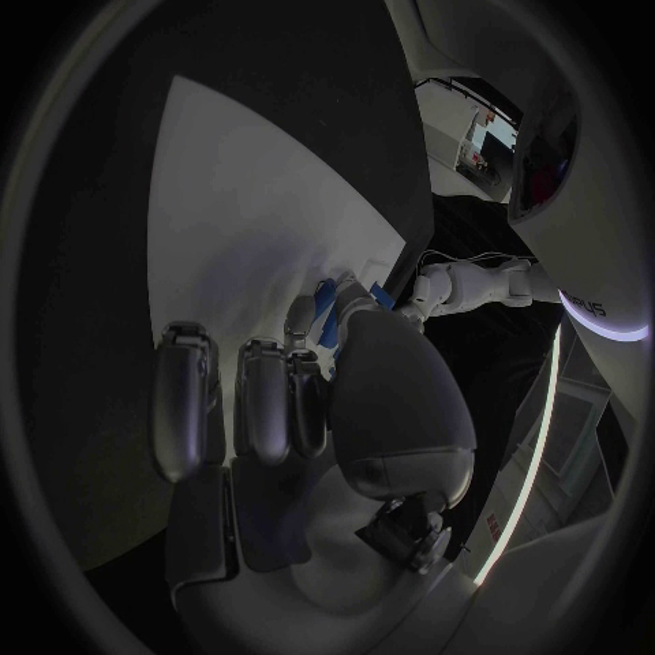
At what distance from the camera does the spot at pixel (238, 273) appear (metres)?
approximately 0.098 metres
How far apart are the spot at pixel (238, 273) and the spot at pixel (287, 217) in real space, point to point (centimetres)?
approximately 3.9 centimetres
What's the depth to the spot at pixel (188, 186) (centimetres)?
approximately 5.3 centimetres
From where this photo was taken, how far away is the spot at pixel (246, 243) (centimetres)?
approximately 9.1 centimetres
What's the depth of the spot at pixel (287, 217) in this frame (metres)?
approximately 0.102 metres
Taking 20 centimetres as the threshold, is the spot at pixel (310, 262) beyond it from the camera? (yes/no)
no
